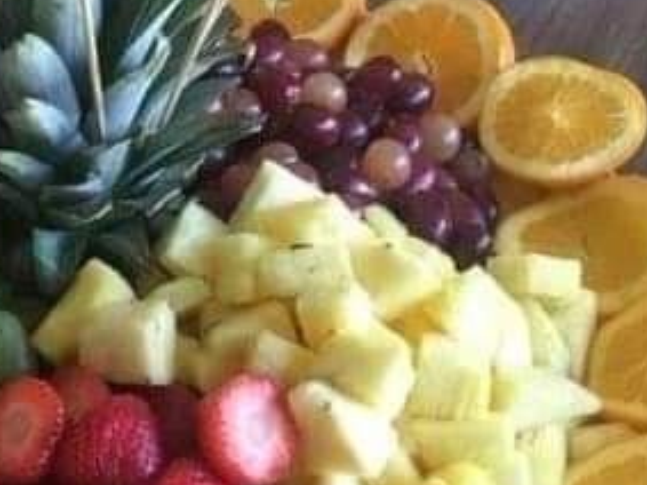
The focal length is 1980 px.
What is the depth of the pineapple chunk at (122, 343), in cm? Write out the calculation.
Edge pixels: (79, 344), (178, 344)
Physical size ≈ 4.1 cm
Size in pixels = 178 - 79 = 99 px
Distance from the camera = focal length × physical size / size in pixels = 1980 × 4.1 / 99 = 82.0 cm
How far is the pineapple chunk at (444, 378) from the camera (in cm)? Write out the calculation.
Edge pixels: (413, 378), (491, 378)
Physical size ≈ 3.2 cm
Size in pixels = 491 - 413 = 78 px
Distance from the camera = focal length × physical size / size in pixels = 1980 × 3.2 / 78 = 81.2 cm
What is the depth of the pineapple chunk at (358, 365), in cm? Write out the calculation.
Edge pixels: (318, 348), (410, 393)
Physical size ≈ 4.1 cm
Size in pixels = √((410 - 318)² + (393 - 348)²) = 102 px
Distance from the camera = focal length × physical size / size in pixels = 1980 × 4.1 / 102 = 79.6 cm
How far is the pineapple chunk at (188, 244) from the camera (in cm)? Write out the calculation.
Edge pixels: (211, 211), (173, 276)
Physical size ≈ 3.4 cm
Size in pixels = √((211 - 173)² + (276 - 211)²) = 75 px
Distance from the camera = focal length × physical size / size in pixels = 1980 × 3.4 / 75 = 89.8 cm
